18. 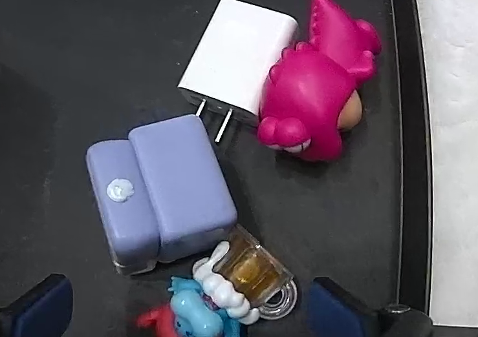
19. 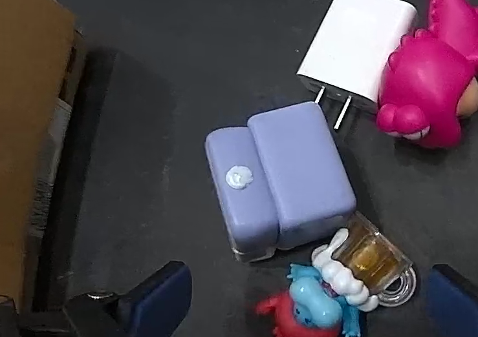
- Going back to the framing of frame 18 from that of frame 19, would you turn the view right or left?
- right
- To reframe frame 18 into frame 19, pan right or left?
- left
